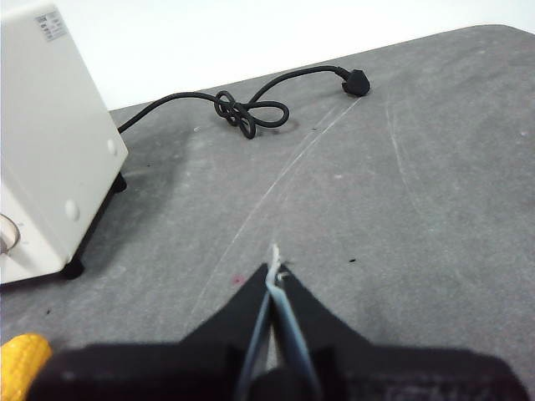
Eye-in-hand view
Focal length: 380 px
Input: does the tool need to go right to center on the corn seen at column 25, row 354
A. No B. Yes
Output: A.
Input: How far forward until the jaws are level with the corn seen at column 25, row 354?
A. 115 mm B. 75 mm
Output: B.
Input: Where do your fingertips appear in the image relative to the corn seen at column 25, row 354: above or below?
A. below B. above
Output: B.
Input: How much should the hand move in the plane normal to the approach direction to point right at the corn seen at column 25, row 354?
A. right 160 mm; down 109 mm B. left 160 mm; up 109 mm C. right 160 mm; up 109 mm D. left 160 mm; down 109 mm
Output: D.
